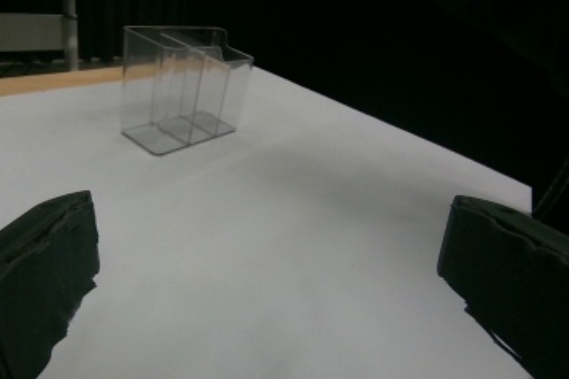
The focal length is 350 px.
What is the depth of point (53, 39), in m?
1.62
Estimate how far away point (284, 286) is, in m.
0.24
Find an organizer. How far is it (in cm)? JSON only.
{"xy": [186, 73], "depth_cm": 30.6}
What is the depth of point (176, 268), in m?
0.23
